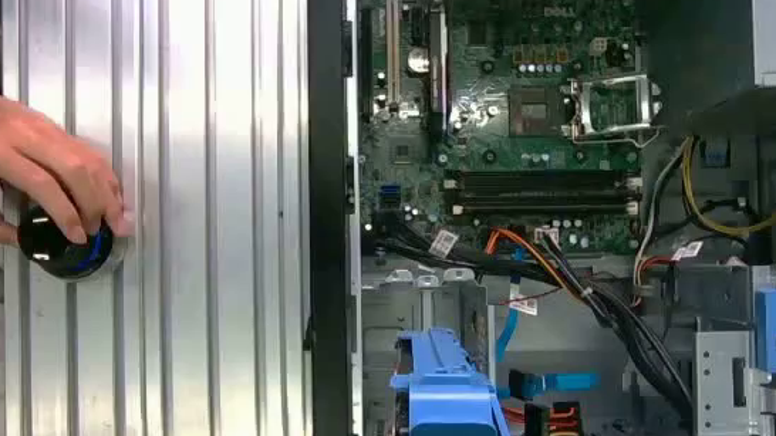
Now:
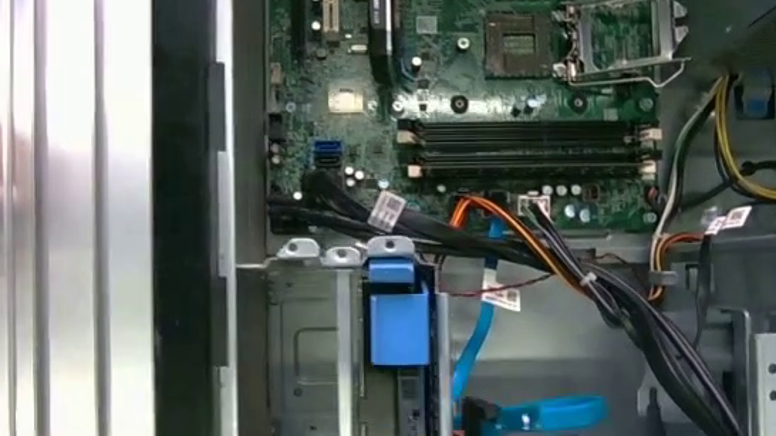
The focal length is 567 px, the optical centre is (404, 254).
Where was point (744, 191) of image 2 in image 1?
[702, 225]
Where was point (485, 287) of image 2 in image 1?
[511, 298]
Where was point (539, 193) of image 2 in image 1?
[550, 226]
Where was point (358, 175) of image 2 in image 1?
[414, 212]
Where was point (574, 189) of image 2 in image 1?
[577, 222]
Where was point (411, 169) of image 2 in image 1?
[455, 208]
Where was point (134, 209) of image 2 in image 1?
[237, 235]
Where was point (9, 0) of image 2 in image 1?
[140, 73]
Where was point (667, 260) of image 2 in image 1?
[646, 277]
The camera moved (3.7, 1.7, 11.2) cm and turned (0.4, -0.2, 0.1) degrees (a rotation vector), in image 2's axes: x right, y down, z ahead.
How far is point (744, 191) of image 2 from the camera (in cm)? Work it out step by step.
Same point in image 1: (702, 225)
Lens distortion: small
With the camera's turn undone = (702, 225) rotated by (-0.4, 0.2, -0.1) degrees = (704, 228)
Parallax in x = 704 - 744 = -40 px
Pixels from centre = 704 - 404 = 300 px
Depth = (focal length * move right - pixels from centre * move ahead) / parallax = (567 * 3.7 - 300 * 11.2) / (-40) = (2097.9 - 3360) / (-40) = -1262.1 / (-40) = 31.6 cm
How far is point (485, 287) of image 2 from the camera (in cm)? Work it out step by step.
Same point in image 1: (511, 298)
Lens distortion: small
With the camera's turn undone = (511, 298) rotated by (-0.4, 0.2, -0.1) degrees = (513, 302)
Parallax in x = 513 - 485 = 28 px
Pixels from centre = 513 - 404 = 109 px
Depth = (focal length * move right - pixels from centre * move ahead) / parallax = (567 * 3.7 - 109 * 11.2) / 28 = (2097.9 - 1220.8) / 28 = 877.1 / 28 = 31.3 cm
